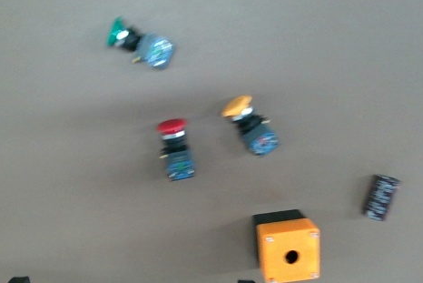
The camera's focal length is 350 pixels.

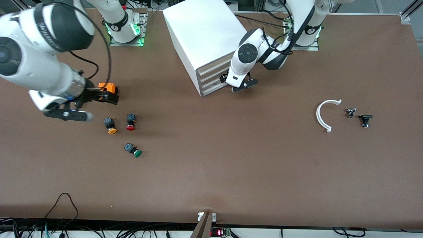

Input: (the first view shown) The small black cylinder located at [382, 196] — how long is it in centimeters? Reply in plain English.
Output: Along its longest axis, the small black cylinder located at [382, 196] measures 6.5 centimetres.
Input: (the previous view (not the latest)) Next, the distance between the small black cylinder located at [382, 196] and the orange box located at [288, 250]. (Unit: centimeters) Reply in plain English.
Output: As the crow flies, the small black cylinder located at [382, 196] to the orange box located at [288, 250] is 16.0 centimetres.
